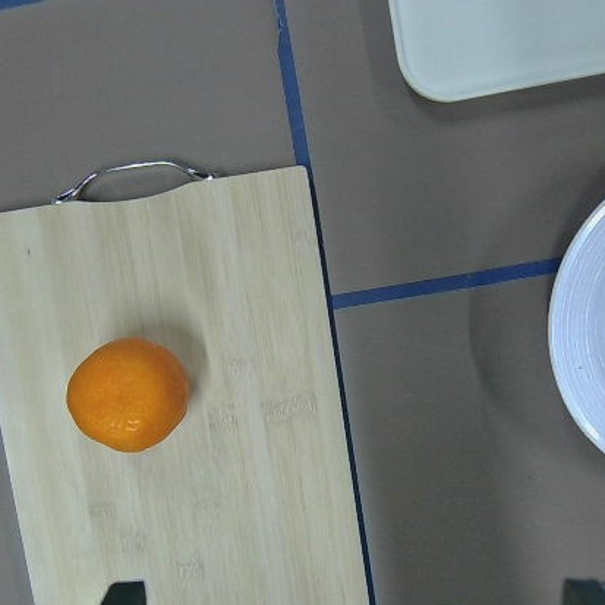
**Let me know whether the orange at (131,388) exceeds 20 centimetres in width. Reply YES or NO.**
NO

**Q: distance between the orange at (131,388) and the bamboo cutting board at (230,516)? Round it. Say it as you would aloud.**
thirteen centimetres

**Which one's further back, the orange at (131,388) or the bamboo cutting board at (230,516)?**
the bamboo cutting board

